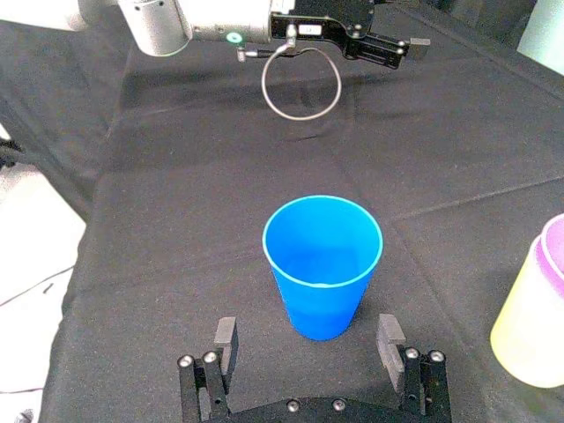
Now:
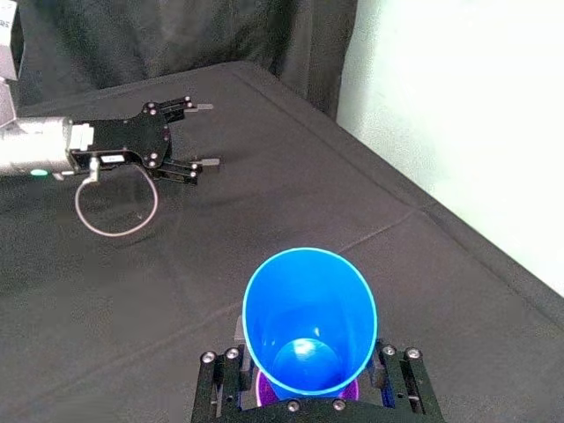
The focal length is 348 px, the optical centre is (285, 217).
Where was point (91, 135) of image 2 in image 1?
[294, 1]
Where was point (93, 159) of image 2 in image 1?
[291, 26]
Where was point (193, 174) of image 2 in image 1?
[400, 50]
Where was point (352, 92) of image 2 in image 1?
[523, 48]
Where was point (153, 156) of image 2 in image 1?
[358, 27]
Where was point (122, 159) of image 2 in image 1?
[318, 31]
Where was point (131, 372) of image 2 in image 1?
hidden
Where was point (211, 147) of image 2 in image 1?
[379, 67]
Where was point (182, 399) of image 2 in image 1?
[368, 288]
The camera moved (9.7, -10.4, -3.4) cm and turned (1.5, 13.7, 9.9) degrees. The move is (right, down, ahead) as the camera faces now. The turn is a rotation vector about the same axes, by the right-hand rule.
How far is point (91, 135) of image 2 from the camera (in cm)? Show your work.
Match in image 1: (294, 1)
Lens distortion: small
With the camera's turn undone = (294, 1) rotated by (-1.5, -13.7, -9.9) degrees = (173, 15)
Disparity in y = 15 − 135 = -120 px
Pixels from centre = 15 − 217 = -202 px
Depth = (focal length × move down − pixels from centre × move ahead) ÷ disparity = (348 × (-10.4) − (-202) × (-3.4)) ÷ (-120) = (-3619.2 − 686.8) ÷ (-120) = -4306 ÷ (-120) = 35.9 cm
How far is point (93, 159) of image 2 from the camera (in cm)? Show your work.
Match in image 1: (291, 26)
Lens distortion: small
With the camera's turn undone = (291, 26) rotated by (-1.5, -13.7, -9.9) degrees = (174, 40)
Disparity in y = 40 − 159 = -119 px
Pixels from centre = 40 − 217 = -177 px
Depth = (focal length × move down − pixels from centre × move ahead) ÷ disparity = (348 × (-10.4) − (-177) × (-3.4)) ÷ (-119) = (-3619.2 − 601.8) ÷ (-119) = -4221 ÷ (-119) = 35.5 cm
